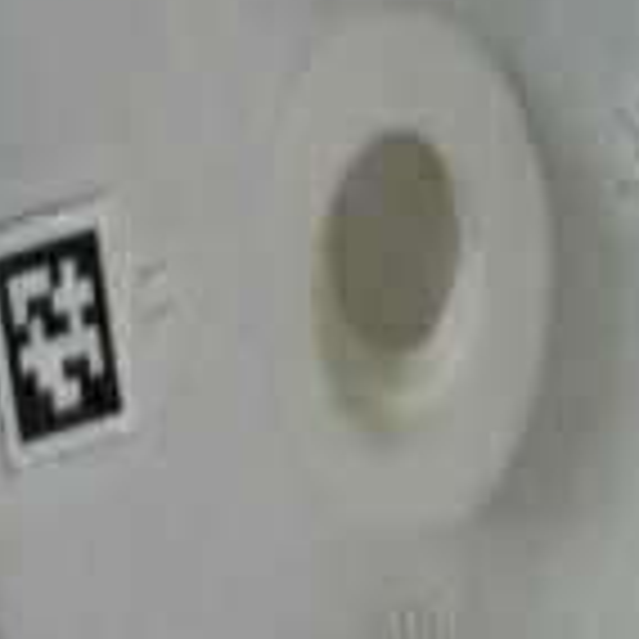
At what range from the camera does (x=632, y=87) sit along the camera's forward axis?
0.126 meters

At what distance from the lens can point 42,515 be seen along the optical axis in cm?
13.8

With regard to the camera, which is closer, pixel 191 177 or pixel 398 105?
pixel 398 105

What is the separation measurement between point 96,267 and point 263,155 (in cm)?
3.3

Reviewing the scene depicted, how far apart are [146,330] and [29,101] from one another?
3.1cm

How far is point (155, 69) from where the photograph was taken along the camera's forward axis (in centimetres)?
12.8

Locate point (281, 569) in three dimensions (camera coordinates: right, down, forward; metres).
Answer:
(-0.007, 0.028, 0.138)

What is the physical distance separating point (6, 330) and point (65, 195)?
0.75 inches

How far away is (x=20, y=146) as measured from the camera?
130mm

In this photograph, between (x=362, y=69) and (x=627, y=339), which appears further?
(x=627, y=339)

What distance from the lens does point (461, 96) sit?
105 mm

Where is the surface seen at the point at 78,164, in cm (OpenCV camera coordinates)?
(-4.4, -1.6, 13.0)

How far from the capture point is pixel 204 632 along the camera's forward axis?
0.140 m

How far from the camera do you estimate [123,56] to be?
0.128 metres

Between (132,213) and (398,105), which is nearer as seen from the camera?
(398,105)

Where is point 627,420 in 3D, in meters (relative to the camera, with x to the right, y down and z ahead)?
(0.057, 0.011, 0.132)

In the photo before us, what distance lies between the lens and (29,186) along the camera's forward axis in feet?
0.429

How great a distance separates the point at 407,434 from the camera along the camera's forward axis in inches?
4.43

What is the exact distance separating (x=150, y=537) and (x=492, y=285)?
0.071m

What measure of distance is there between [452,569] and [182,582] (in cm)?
5.3

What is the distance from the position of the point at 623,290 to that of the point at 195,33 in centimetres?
8.1
